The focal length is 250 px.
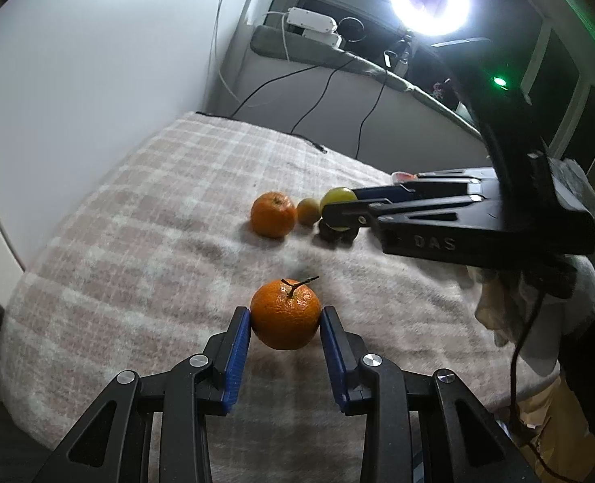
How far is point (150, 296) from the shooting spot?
0.13 meters

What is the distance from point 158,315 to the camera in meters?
0.13

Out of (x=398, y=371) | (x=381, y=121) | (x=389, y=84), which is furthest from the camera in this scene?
(x=381, y=121)

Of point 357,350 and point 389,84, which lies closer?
point 357,350

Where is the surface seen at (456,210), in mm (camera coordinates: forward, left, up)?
(100, -75, 15)

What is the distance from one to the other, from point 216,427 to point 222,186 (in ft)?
0.69

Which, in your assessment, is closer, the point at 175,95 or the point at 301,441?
the point at 301,441

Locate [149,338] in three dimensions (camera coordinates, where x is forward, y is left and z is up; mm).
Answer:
(116, 84, -55)

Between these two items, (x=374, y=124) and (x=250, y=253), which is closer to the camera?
(x=250, y=253)

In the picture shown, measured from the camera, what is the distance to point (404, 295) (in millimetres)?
215

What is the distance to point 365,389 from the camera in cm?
7.0

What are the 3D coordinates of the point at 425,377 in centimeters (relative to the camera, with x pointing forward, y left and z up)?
(7.0, -4.7, -4.8)

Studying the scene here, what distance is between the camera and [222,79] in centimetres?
53.0

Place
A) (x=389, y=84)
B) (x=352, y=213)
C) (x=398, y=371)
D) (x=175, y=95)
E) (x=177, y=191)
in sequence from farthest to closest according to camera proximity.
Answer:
(x=389, y=84) → (x=175, y=95) → (x=177, y=191) → (x=352, y=213) → (x=398, y=371)

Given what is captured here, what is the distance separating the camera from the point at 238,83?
0.54m

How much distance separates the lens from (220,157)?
27.8 centimetres

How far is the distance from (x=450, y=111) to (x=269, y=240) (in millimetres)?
716

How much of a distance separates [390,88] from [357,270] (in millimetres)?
574

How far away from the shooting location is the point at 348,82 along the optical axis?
0.54m

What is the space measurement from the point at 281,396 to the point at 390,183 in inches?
15.35

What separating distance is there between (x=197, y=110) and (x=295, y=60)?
0.27m

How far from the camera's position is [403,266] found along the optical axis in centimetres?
25.1

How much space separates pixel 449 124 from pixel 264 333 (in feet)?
2.56
